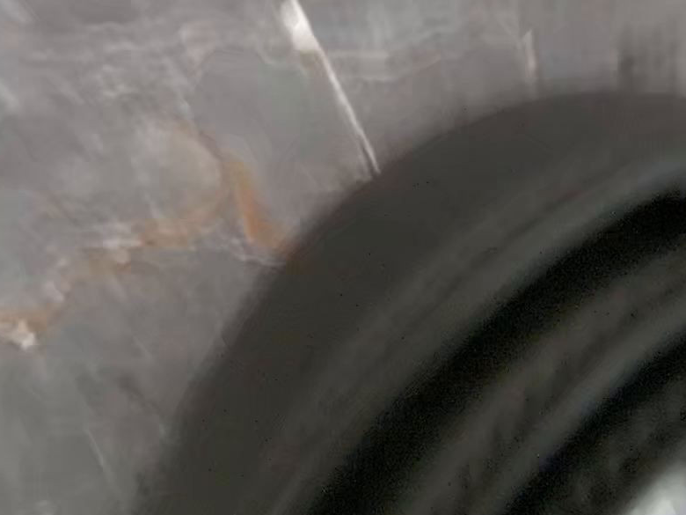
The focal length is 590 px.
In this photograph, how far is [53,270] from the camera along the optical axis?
0.249ft

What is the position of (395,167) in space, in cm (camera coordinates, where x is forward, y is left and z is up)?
(9.0, -0.7, 1.3)

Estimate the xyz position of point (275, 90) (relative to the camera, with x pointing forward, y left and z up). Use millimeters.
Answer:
(81, 10, 22)

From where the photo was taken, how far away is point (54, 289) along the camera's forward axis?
77mm

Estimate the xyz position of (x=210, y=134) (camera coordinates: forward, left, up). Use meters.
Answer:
(0.079, 0.018, 0.016)

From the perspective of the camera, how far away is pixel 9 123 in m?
0.07

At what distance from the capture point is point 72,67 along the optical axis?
2.79 inches

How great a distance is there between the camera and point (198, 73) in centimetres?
7.6

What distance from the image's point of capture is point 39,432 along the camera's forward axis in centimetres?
8.1

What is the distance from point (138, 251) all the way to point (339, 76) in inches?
1.43

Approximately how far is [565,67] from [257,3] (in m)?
0.05

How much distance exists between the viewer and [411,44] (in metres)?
0.09

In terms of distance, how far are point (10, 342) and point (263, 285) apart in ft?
0.12

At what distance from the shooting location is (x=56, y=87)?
0.07 m

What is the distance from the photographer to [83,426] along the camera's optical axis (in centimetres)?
8.3

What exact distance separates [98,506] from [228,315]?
3.4 cm
